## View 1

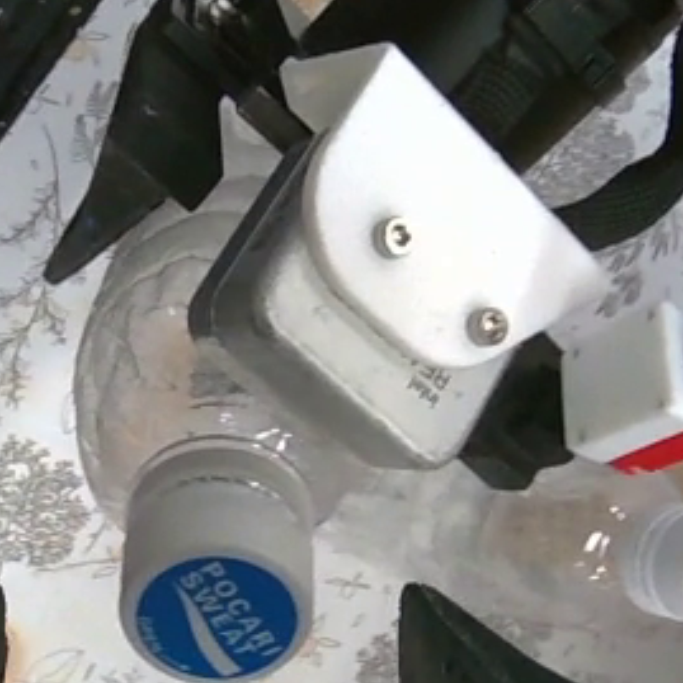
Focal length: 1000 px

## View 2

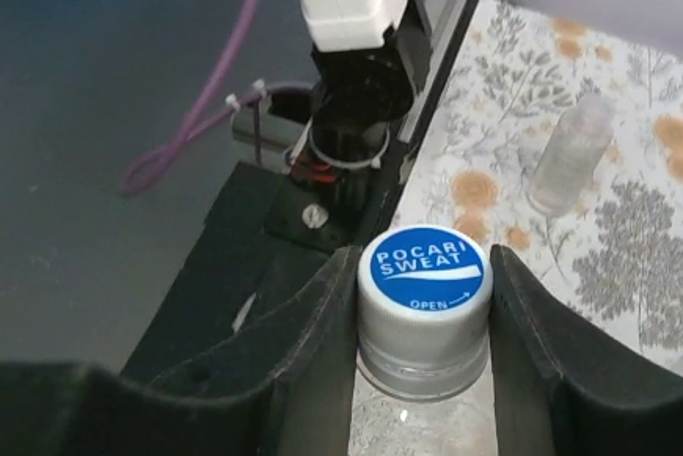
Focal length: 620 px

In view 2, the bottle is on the right.
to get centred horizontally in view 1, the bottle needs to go right.
